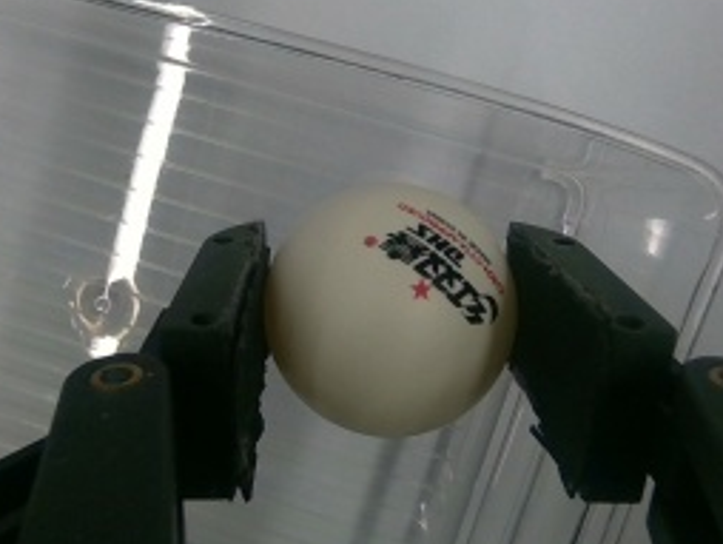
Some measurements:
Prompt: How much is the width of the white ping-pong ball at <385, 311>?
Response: Edge to edge, the white ping-pong ball at <385, 311> spans 3.3 centimeters.

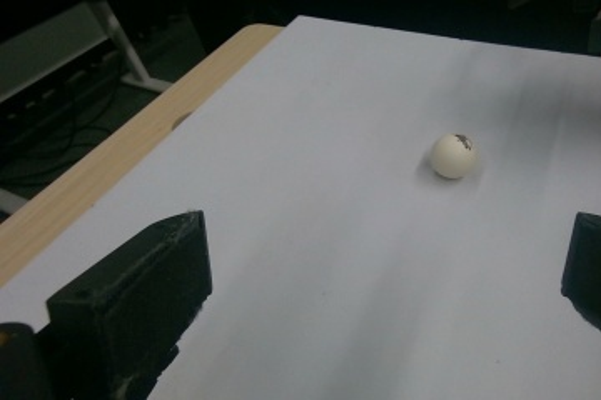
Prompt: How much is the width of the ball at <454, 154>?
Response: Edge to edge, the ball at <454, 154> spans 4.2 centimeters.

